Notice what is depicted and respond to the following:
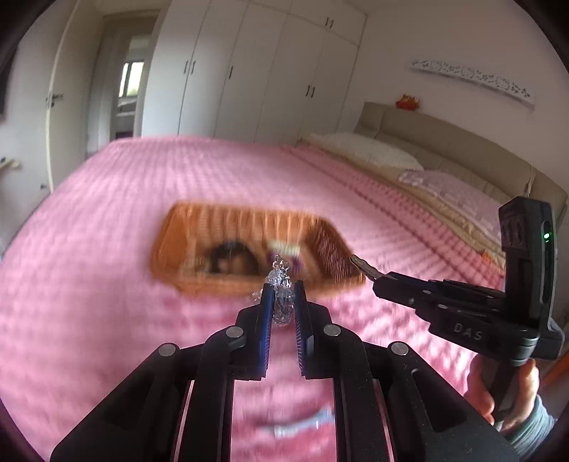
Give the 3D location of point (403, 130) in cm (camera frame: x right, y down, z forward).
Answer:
(93.7, -82.3, 140.6)

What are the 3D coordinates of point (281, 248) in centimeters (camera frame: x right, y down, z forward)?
(-0.4, 2.2, 34.9)

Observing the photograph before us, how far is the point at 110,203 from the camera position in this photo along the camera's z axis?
38.0 centimetres

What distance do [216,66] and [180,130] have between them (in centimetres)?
67.4

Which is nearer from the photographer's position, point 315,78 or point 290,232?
point 290,232

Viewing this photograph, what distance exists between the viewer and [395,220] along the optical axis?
2.399ft

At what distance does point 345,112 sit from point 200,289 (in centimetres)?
258.5

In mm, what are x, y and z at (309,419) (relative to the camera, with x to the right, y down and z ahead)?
(25, 186, 161)

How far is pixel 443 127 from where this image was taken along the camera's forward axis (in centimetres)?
111.6

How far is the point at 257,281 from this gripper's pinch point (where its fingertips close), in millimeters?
117

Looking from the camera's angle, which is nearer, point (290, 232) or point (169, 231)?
point (169, 231)

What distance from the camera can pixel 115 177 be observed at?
0.50m

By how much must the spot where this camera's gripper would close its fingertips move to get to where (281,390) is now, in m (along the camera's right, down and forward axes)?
(-0.003, 0.128, 0.056)

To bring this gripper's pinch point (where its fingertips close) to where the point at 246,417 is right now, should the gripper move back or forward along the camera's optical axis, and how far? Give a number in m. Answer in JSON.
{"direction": "forward", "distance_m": 0.022}

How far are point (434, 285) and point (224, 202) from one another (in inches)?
18.37

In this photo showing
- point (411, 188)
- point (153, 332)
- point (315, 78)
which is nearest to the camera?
point (153, 332)

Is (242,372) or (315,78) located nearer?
(242,372)

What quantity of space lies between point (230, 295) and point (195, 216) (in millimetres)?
164

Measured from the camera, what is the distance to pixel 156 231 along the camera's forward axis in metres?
0.35

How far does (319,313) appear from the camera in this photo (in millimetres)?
93

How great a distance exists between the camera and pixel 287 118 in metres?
2.04

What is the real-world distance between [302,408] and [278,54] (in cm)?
237.9

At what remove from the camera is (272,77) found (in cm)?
170.9

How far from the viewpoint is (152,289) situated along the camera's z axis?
251 mm

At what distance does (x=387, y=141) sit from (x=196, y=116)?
1.67 meters

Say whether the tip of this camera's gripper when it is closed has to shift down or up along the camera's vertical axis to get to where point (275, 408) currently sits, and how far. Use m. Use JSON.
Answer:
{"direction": "down", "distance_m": 0.138}

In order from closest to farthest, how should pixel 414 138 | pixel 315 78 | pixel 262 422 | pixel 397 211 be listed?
pixel 262 422 < pixel 397 211 < pixel 414 138 < pixel 315 78
